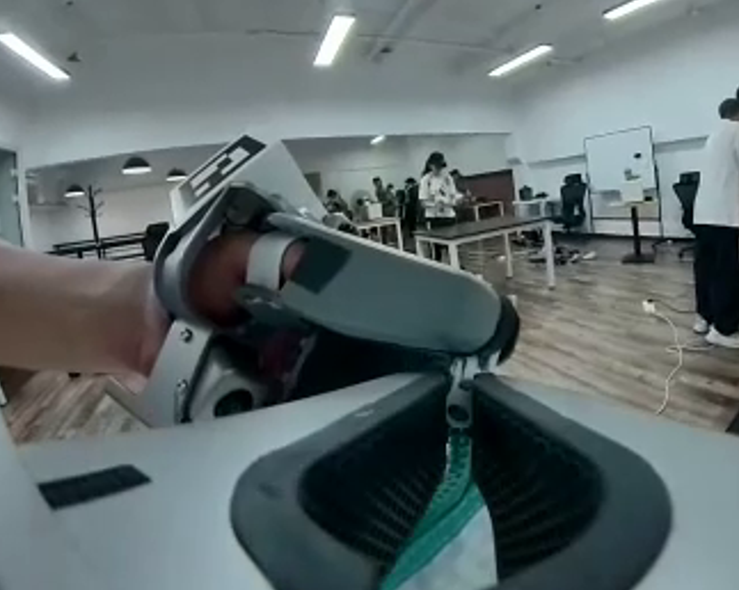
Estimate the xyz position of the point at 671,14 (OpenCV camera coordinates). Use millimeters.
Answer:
(3779, -3480, 2335)

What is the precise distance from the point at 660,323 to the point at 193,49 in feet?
21.251

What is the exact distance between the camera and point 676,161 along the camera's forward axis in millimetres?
3250

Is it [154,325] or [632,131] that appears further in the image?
[632,131]

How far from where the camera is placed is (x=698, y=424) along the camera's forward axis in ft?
3.798

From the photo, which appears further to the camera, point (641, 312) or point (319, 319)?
point (641, 312)

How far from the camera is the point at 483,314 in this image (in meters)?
0.110

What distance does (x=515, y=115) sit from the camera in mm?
5530

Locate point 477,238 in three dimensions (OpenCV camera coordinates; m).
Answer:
(0.958, -0.486, 2.990)

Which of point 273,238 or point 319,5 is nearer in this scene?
point 273,238

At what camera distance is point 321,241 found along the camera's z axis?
135 mm

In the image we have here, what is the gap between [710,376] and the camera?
53.92 inches

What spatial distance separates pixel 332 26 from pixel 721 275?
3.903 m

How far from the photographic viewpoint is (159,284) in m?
0.158

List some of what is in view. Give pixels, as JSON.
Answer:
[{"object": "pouch", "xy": [428, 540]}]

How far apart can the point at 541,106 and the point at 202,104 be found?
5662 mm

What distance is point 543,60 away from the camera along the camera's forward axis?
14.721 ft

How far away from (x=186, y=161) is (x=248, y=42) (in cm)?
216.6
